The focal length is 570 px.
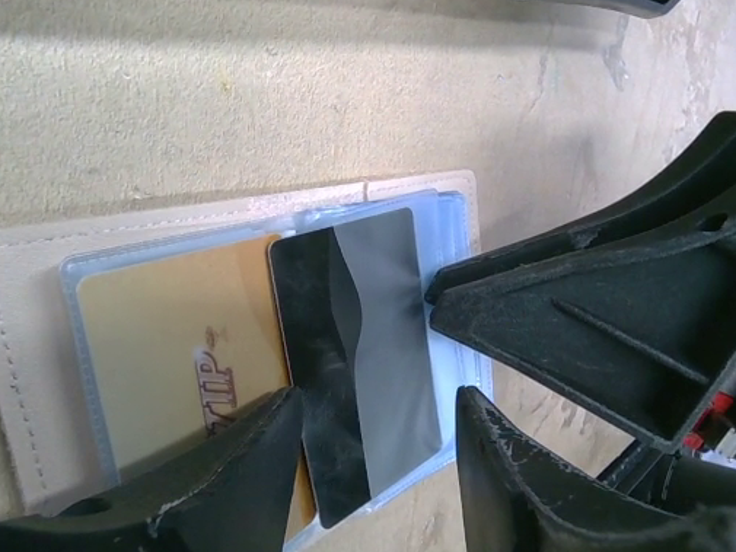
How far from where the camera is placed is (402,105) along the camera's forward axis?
184mm

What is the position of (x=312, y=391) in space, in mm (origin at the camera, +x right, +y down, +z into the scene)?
(-15, 32, 157)

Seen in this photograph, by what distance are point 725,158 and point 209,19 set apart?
0.155 meters

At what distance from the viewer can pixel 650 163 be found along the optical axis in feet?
1.163

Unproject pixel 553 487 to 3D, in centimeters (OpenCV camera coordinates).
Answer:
(2.7, 3.0, 7.8)

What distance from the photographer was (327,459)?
0.163 meters

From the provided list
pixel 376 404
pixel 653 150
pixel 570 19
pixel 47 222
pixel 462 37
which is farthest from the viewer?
pixel 653 150

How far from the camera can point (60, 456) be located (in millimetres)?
118

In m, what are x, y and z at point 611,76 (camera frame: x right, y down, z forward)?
(0.130, -0.107, 0.298)

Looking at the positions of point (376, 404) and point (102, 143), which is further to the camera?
point (376, 404)

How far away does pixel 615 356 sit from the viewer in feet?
0.539

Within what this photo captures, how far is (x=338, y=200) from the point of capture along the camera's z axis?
0.164m

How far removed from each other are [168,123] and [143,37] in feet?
0.058

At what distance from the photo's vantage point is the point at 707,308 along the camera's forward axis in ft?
0.513

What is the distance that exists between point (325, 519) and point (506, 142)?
0.158 meters

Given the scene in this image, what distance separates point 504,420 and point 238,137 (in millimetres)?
92

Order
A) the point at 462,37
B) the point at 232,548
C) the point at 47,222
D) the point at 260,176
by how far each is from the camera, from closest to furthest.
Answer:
the point at 232,548 < the point at 47,222 < the point at 260,176 < the point at 462,37

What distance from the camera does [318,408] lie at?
159 mm

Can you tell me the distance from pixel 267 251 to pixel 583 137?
0.661ft

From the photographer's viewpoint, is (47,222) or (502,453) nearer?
(502,453)

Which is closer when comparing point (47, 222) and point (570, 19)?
point (47, 222)

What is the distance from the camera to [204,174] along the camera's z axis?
137 millimetres

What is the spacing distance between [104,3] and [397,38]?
89mm
